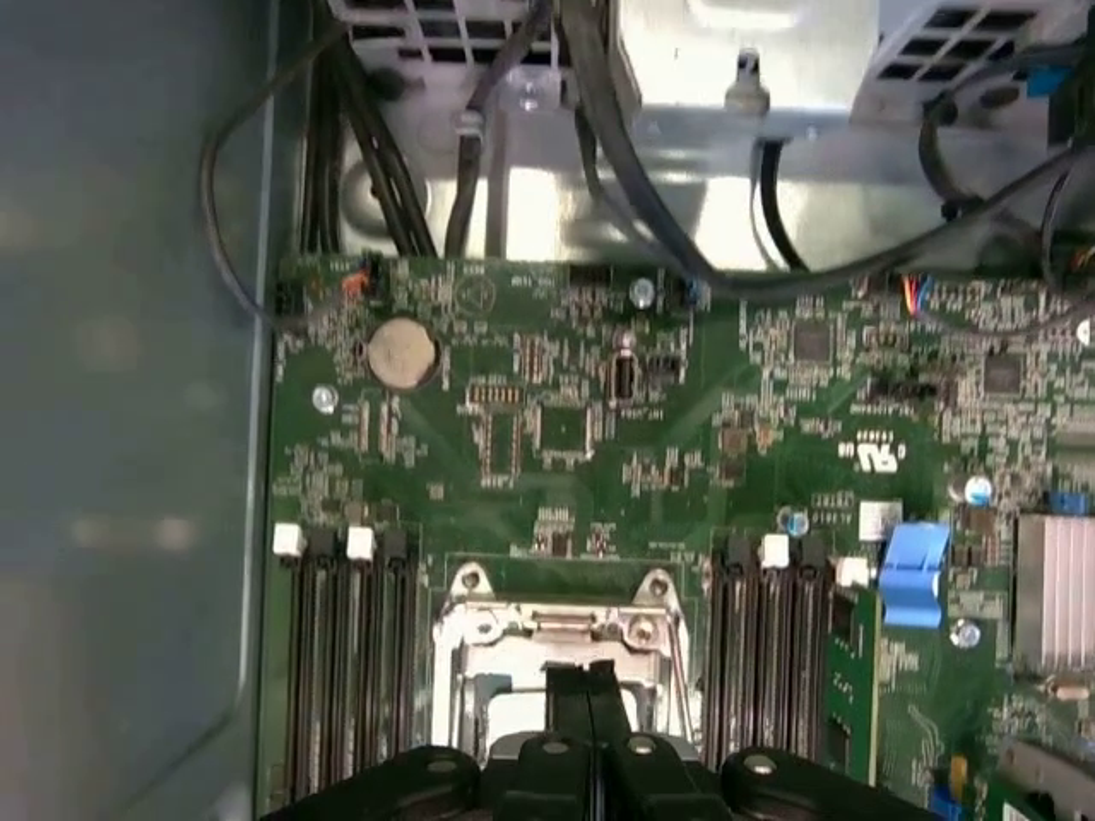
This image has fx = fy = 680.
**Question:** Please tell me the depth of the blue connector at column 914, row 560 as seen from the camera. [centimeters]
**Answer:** 19.8cm

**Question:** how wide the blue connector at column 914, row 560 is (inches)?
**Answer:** 0.7in

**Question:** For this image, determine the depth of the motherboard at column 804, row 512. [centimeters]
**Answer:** 20.3cm

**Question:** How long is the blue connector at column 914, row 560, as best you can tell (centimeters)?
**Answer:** 3.1cm

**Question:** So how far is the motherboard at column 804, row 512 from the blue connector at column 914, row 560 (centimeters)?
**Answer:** 3.4cm

